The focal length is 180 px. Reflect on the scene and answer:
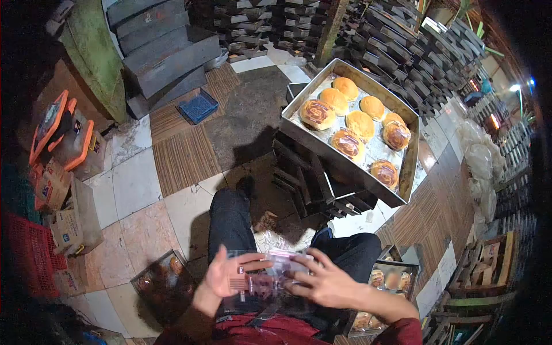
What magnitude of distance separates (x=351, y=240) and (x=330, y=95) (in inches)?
18.68

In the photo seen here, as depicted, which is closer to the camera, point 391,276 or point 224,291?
point 224,291

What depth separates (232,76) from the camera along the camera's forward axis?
1273 millimetres

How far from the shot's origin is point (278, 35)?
131.8 cm

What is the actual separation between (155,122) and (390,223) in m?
1.78

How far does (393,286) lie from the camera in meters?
0.59

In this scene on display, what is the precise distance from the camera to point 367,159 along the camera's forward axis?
18.08 inches

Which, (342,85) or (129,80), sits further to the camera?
(129,80)

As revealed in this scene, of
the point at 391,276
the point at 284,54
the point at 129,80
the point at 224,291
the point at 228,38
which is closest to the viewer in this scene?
the point at 224,291

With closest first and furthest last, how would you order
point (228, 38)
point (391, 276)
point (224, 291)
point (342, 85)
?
point (224, 291) < point (342, 85) < point (391, 276) < point (228, 38)

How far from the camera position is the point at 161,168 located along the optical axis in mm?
939

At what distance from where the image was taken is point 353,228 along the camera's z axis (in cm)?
94.8

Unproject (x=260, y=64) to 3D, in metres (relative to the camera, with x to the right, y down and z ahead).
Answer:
(-0.192, -1.804, 2.538)

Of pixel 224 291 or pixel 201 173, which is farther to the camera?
pixel 201 173

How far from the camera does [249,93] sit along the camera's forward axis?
1.22 metres

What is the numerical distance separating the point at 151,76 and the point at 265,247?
1188mm

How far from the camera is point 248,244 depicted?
45.6 cm

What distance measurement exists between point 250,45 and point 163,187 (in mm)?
1309

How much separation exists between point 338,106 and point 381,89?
240mm

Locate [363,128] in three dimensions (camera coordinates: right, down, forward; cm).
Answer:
(27.4, -13.6, 47.1)

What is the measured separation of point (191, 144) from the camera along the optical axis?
102.1 centimetres

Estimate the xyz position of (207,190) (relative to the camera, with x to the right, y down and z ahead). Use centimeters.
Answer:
(-35.4, 9.7, 91.9)

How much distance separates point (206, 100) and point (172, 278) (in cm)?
117.0
